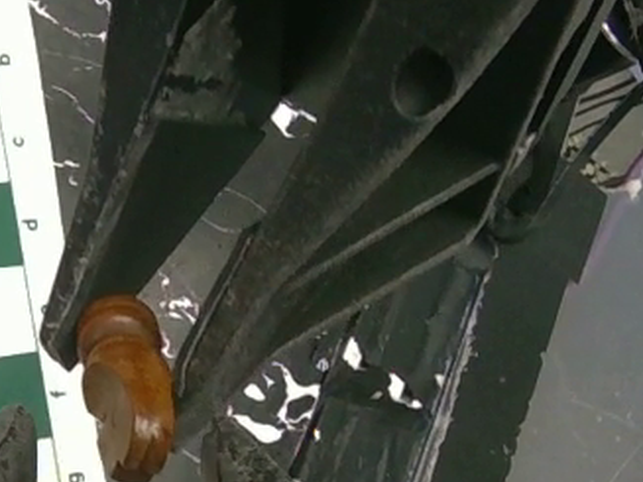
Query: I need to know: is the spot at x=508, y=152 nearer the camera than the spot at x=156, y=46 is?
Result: no
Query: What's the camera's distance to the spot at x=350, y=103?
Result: 13.0 centimetres
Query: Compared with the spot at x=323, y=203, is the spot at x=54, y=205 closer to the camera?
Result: no
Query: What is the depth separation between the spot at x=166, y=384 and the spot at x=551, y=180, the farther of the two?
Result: 38.0 centimetres
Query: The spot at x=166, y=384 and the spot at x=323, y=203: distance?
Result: 4.0 centimetres
